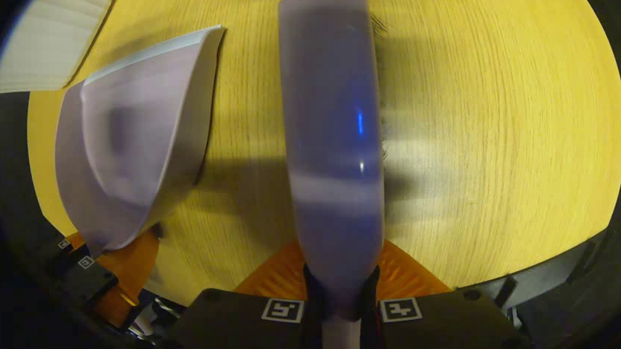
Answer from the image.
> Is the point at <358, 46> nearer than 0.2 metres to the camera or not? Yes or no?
Yes.
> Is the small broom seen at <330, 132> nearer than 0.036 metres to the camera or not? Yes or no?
No.
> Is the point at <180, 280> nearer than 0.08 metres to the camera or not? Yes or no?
No.
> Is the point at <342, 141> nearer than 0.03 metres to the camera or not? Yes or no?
No.
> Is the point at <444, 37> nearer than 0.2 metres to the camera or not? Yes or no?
Yes.
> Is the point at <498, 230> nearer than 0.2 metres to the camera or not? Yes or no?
Yes.
